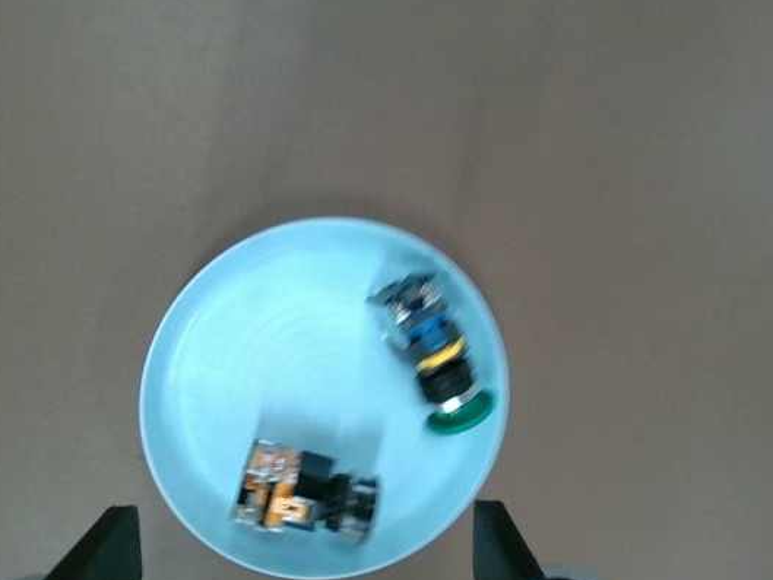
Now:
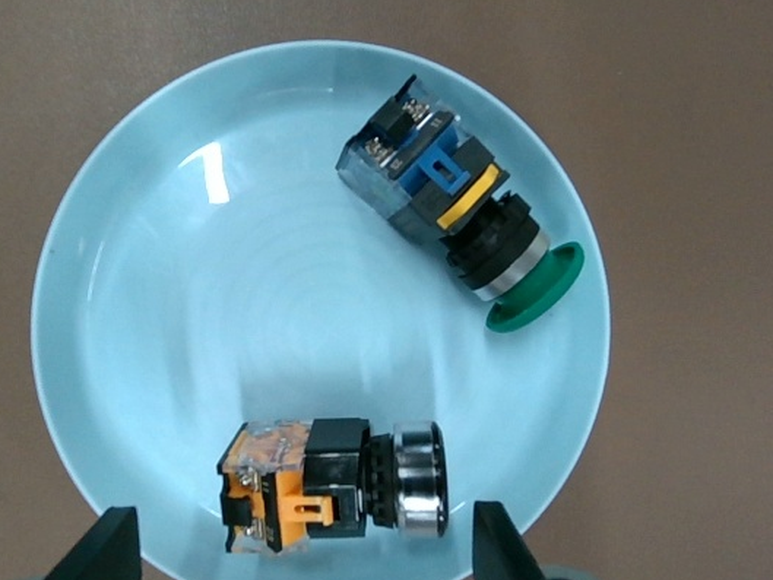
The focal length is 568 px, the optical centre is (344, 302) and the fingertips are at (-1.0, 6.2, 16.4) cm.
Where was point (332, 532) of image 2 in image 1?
[295, 524]
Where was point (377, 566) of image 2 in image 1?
[309, 552]
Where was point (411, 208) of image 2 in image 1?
[408, 349]
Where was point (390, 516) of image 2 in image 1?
[338, 525]
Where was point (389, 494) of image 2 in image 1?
[341, 512]
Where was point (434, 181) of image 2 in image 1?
[426, 339]
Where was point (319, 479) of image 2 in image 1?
[302, 491]
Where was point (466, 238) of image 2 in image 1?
[433, 376]
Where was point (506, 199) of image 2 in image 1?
[462, 360]
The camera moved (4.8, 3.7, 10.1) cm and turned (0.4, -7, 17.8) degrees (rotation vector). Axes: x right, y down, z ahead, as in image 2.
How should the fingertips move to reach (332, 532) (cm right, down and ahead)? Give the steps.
In image 1: (295, 524)
Lens distortion: small
Without the rotation = (295, 524) rotated by (-0.4, 7, -17.8) degrees = (435, 523)
Parallax in x = 435 − 332 = 103 px
Pixels from centre = 435 − 344 = 91 px
Depth = (focal length × move right − pixels from centre × move ahead) / parallax = (568 × 4.8 − 91 × 10.1) / 103 = (2726.4 − 919.1) / 103 = 1807.3 / 103 = 17.5 cm
Right of the camera = (x − centre x) × depth / focal length = (332 − 344) × 17.5 / 568 = -0.4 cm
Down from the camera = (y − centre y) × depth / focal length = (532 − 302) × 17.5 / 568 = 7.1 cm
From the fingertips = (right, down, depth) − fingertips = (-0.4, 7.1, 17.5) − (-1.0, 6.2, 16.4) = (0.6, 0.9, 1.1) cm
If I closed now, would that point be between the fingertips? maybe
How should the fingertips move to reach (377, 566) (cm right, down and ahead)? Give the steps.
In image 1: (309, 552)
Lens distortion: small
Without the rotation = (309, 552) rotated by (-0.4, 7, -17.8) degrees = (457, 547)
Parallax in x = 457 − 377 = 80 px
Pixels from centre = 457 − 344 = 113 px
Depth = (focal length × move right − pixels from centre × move ahead) / parallax = (568 × 4.8 − 113 × 10.1) / 80 = (2726.4 − 1141.3) / 80 = 1585.1 / 80 = 19.8 cm
Right of the camera = (x − centre x) × depth / focal length = (377 − 344) × 19.8 / 568 = 1.2 cm
Down from the camera = (y − centre y) × depth / focal length = (566 − 302) × 19.8 / 568 = 9.2 cm
From the fingertips = (right, down, depth) − fingertips = (1.2, 9.2, 19.8) − (-1.0, 6.2, 16.4) = (2.2, 3.0, 3.4) cm
If I closed now, would that point be between the fingertips? no
